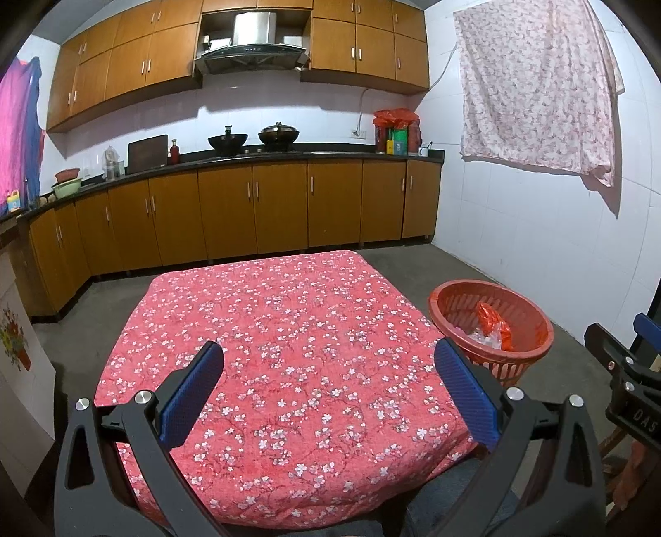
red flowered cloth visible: yes
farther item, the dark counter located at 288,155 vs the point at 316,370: dark counter located at 288,155
